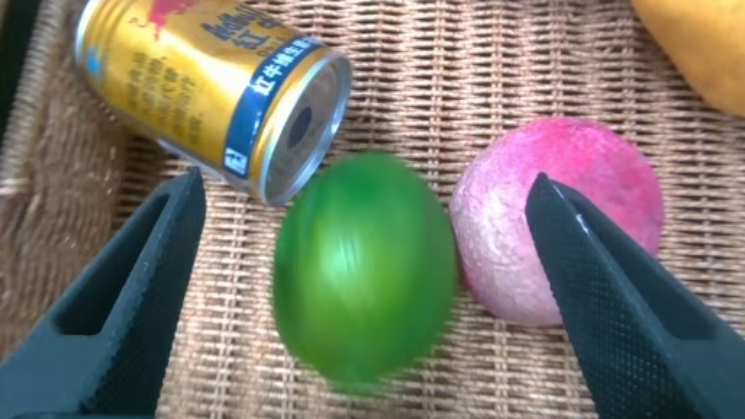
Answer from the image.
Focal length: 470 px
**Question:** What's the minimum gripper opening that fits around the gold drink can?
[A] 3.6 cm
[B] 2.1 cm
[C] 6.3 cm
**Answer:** [C]

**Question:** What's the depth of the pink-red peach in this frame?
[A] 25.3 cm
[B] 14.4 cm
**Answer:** [B]

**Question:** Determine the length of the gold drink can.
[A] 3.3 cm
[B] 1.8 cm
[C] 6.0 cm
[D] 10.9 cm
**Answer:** [D]

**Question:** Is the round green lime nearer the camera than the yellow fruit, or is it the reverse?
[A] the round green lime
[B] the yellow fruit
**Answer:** [A]

